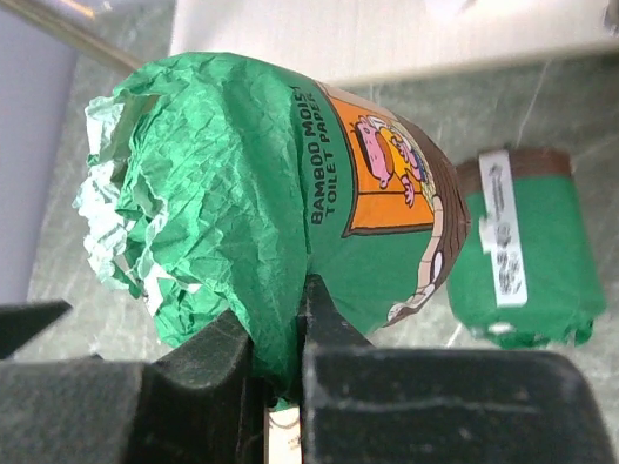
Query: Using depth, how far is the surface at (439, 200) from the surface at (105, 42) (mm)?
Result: Just about 429 mm.
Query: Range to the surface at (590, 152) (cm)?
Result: Around 39.7 cm.
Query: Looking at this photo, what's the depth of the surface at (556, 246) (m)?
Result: I'd say 0.308 m.
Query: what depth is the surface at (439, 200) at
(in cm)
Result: It's roughly 17.4 cm from the lens.
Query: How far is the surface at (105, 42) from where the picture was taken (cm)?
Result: I'd estimate 46.5 cm.
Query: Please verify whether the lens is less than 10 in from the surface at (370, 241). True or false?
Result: True
